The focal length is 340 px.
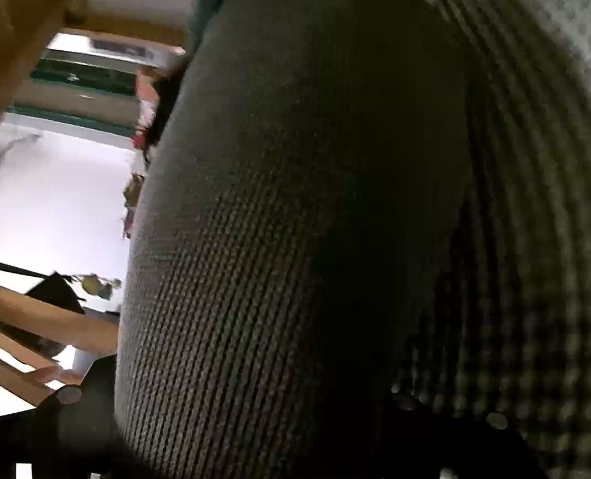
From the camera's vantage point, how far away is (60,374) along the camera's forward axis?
0.637 metres

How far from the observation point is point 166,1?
95.6 centimetres

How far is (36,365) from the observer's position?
2.111 ft

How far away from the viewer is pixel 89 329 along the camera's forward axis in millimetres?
754

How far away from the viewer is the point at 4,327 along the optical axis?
65.6 cm

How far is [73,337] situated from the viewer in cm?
72.1

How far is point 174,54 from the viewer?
115.8 centimetres

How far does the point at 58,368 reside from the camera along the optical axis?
66.4 centimetres

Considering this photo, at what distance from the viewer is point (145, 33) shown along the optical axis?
3.547ft
